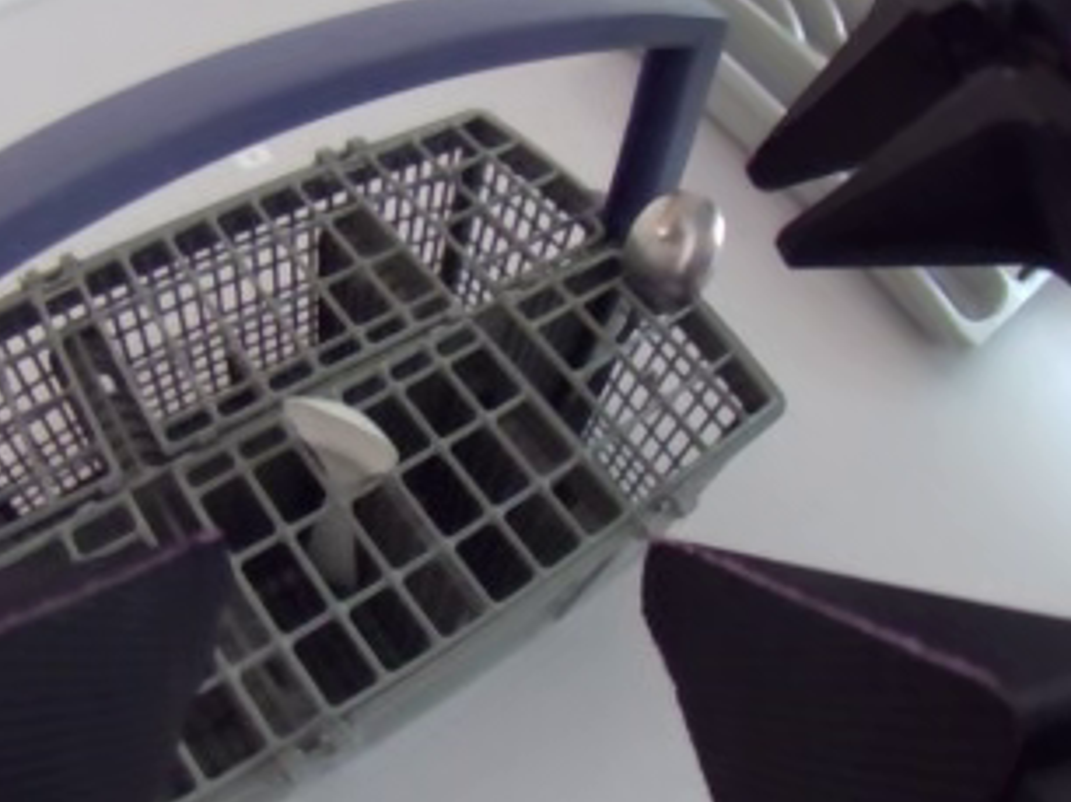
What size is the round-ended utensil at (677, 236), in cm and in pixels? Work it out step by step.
True size: about 3.3 cm
Opposite edges: (647, 298), (697, 197)
Apparent size = sqrt((697 - 647)^2 + (298 - 197)^2) = 113 px
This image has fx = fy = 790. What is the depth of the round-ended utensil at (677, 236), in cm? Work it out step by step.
Distance from the camera = focal length * true size / apparent size = 790 * 3.3 / 113 = 23.1 cm
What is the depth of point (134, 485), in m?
0.17
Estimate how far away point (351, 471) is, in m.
0.18
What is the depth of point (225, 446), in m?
0.18
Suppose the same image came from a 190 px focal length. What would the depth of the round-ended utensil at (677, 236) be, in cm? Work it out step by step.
Distance from the camera = focal length * true size / apparent size = 190 * 3.3 / 113 = 5.5 cm
